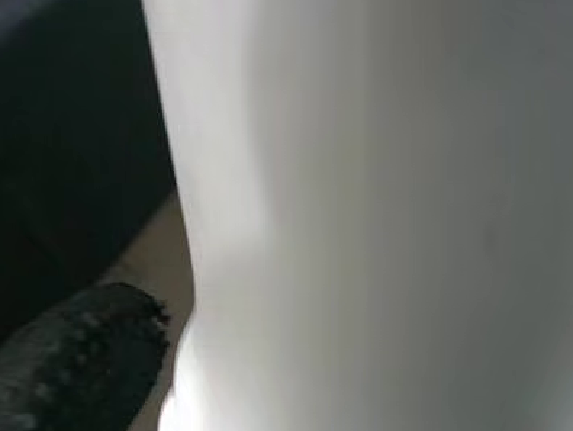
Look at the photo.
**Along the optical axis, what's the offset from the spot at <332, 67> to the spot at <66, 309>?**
0.027 m.

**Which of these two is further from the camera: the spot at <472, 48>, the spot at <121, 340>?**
The spot at <121, 340>.

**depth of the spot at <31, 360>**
0.066 m.

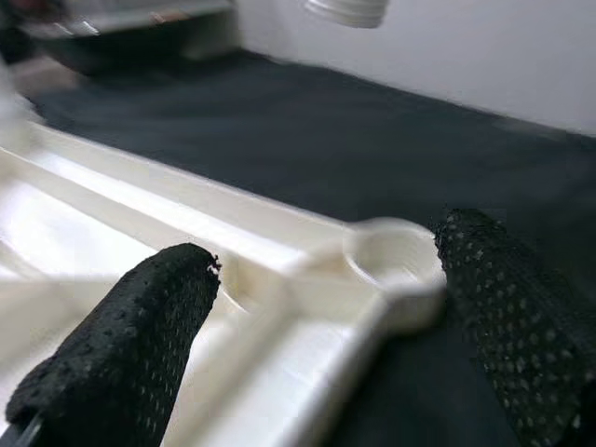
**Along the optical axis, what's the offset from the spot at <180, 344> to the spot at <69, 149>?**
0.330 m.

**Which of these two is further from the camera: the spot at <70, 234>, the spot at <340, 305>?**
The spot at <70, 234>.

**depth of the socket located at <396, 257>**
0.216 m.

